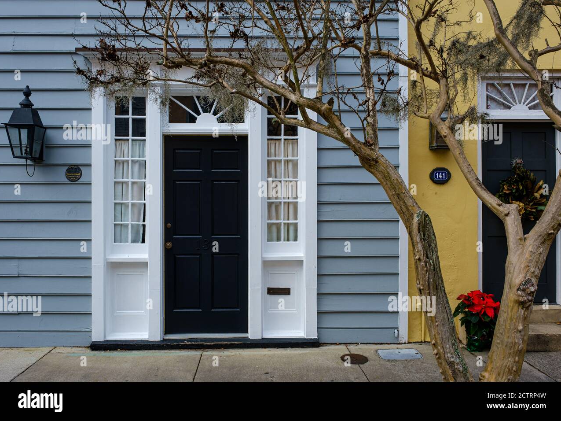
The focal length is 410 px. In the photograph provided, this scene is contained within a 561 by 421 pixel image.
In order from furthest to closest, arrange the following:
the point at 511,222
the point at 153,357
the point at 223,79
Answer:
the point at 153,357, the point at 223,79, the point at 511,222

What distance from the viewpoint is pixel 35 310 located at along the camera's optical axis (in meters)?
5.01

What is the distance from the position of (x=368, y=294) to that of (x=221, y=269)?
1.89m

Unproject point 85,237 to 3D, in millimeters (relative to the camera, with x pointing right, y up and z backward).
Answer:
(-2397, -333, -5025)

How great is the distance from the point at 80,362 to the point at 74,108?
9.91 ft

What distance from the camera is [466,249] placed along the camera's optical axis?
520 centimetres

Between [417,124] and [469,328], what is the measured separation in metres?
2.56

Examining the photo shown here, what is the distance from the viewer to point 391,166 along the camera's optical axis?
2.97m

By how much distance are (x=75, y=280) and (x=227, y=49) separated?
3.33m

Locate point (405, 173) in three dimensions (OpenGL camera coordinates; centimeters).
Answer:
(157, 47, -511)

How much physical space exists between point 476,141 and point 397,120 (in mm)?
1476

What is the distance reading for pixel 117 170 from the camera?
17.0ft

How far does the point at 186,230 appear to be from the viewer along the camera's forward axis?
5.20 m

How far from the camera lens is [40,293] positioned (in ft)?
16.5

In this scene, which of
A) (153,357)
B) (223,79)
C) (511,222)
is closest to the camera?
(511,222)

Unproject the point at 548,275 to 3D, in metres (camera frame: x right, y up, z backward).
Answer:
(3.54, -0.85, -5.37)

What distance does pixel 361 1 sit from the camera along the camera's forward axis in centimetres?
393

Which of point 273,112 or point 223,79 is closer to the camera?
point 273,112

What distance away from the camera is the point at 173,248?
204 inches

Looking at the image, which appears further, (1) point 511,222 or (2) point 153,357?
(2) point 153,357

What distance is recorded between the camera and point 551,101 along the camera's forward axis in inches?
126

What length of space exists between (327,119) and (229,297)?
118 inches
